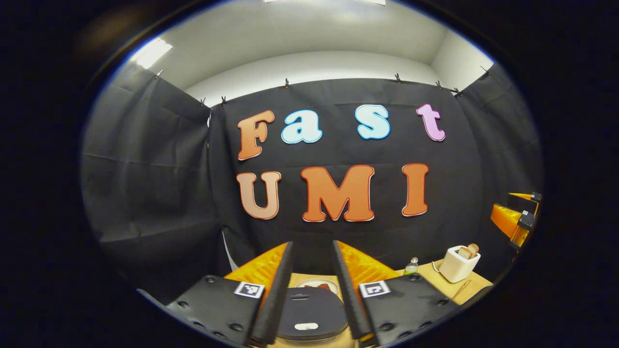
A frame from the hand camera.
I want to know how far pixel (x=388, y=125) is from the camera. Answer in cm. Number only.
Answer:
72.7
For the log: distance between pixel (x=276, y=117) and pixel (x=379, y=74) (cm)? Number only.
Answer:
105.7
Camera-to-pixel (x=276, y=117) range (cm)? Number only.
Answer:
92.2
which is deeper pixel (x=396, y=105) or pixel (x=379, y=74)
Answer:
pixel (x=379, y=74)
Give the depth of pixel (x=317, y=258) relative to the camera. Answer in cm. Number only.
Answer:
74.3
dist pixel (x=287, y=96) to pixel (x=317, y=258) (cm)? Number only.
Answer:
116.7
Identify the one closer to the camera: pixel (x=287, y=96) or pixel (x=295, y=281).
Answer:
pixel (x=295, y=281)
